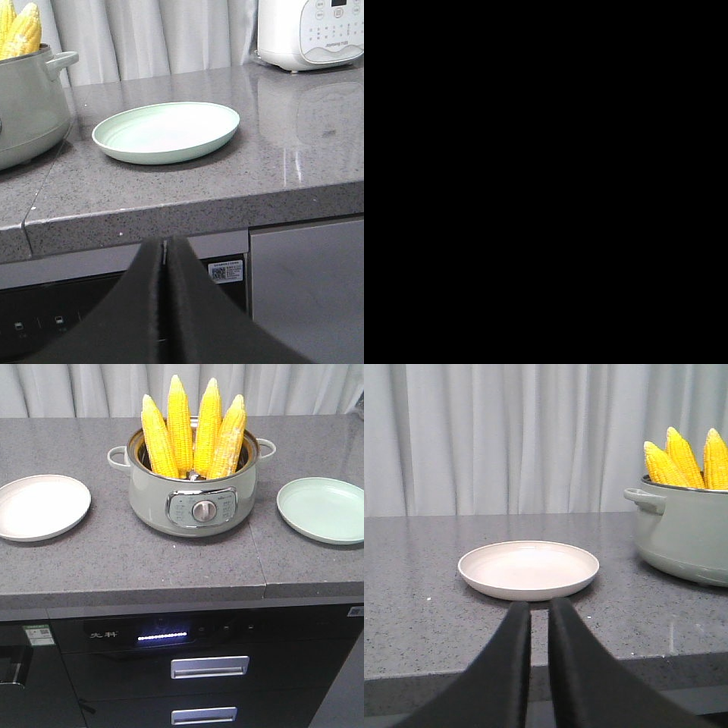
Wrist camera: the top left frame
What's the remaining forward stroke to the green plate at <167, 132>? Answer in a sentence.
Depth-wise, along the approach, the green plate at <167, 132> lies in front of the fingers by 0.423 meters.
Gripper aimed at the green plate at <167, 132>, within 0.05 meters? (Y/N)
N
